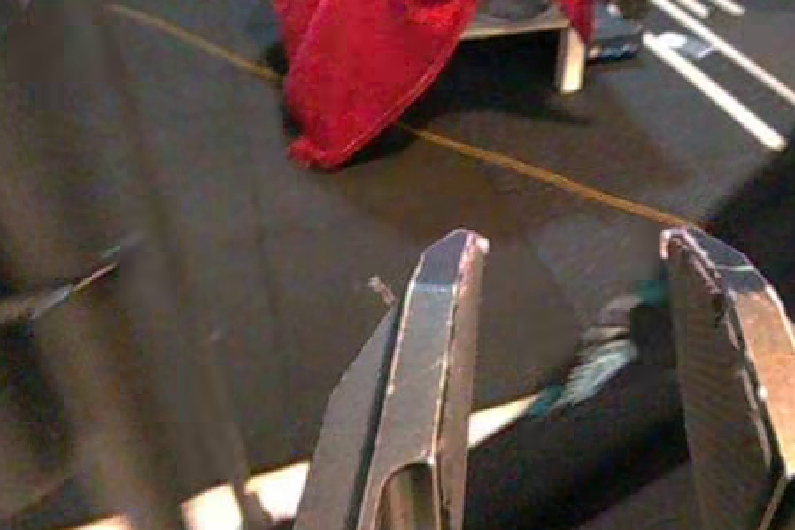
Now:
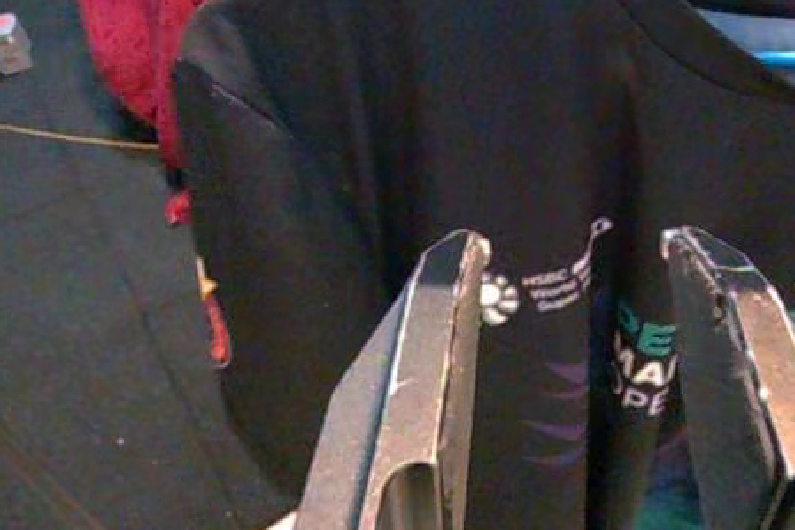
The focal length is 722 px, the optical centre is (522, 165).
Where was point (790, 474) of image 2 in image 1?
on the gripper
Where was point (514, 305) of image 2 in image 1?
hidden
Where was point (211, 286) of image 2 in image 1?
moved
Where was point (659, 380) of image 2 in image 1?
hidden
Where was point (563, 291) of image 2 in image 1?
hidden
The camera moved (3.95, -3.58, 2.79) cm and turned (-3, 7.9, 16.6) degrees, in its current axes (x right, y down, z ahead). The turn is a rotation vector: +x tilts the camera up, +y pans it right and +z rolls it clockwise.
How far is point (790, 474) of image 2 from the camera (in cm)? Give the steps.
Match in image 1: it moves with the camera, so can't triangulate
Depth: about 6.7 cm
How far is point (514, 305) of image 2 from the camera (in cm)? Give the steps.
Match in image 1: hidden, so can't triangulate
Depth: about 31.0 cm
